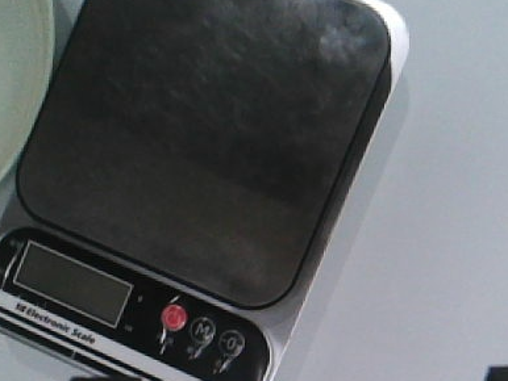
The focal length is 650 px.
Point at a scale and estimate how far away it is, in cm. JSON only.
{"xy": [225, 78], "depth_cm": 28.7}
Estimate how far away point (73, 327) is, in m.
0.303
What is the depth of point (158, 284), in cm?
29.9
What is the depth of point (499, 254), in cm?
31.0
